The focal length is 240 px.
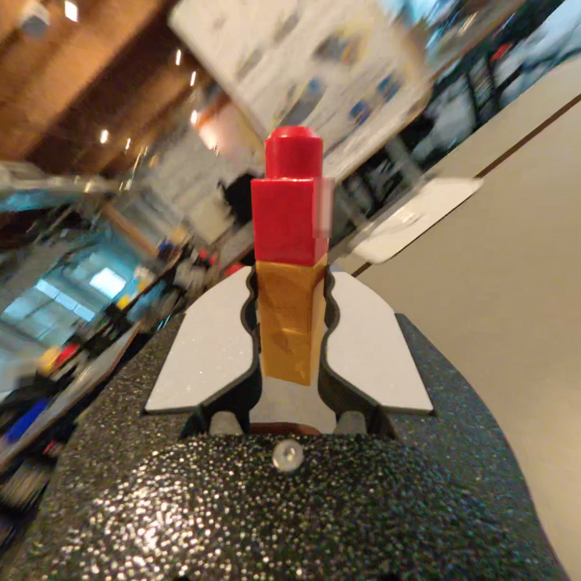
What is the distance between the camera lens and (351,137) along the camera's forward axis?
1.576ft

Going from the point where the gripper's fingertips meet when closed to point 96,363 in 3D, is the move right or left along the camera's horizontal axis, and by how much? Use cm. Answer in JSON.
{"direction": "left", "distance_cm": 181.2}

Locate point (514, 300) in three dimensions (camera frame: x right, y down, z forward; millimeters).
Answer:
(250, 12, 273)

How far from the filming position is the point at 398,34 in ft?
1.445

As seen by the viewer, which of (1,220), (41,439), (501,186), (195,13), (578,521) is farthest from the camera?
(1,220)

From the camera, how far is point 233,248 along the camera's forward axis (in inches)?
77.26

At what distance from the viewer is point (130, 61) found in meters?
3.789

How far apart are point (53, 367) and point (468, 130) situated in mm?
6789

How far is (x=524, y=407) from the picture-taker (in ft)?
0.683

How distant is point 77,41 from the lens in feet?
9.903

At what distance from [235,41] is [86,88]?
440.7 cm

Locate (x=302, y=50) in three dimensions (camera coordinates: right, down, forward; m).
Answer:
(0.022, -0.438, 0.445)

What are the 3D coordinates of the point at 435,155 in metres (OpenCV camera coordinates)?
(1.432, -1.336, 2.411)

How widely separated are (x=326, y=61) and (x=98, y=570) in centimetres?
62.5

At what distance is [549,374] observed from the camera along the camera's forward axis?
213 millimetres

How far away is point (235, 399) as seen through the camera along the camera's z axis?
0.225 feet

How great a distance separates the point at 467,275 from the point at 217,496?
0.389 meters

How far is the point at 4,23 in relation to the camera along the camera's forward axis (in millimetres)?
2084

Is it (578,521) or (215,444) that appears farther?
(578,521)

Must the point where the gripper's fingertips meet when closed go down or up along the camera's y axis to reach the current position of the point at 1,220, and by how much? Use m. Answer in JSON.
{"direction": "up", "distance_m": 1.163}

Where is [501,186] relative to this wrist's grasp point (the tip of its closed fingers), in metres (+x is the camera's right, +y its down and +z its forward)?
(0.355, -0.166, 0.267)

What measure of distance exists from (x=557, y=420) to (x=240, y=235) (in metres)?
2.174

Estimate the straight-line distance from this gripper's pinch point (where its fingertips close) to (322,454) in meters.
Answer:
0.104

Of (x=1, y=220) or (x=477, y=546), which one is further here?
(x=1, y=220)

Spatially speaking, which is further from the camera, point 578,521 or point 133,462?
point 578,521

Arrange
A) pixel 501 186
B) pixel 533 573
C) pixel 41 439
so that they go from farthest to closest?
pixel 41 439 > pixel 501 186 > pixel 533 573

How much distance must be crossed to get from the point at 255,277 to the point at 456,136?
3261mm
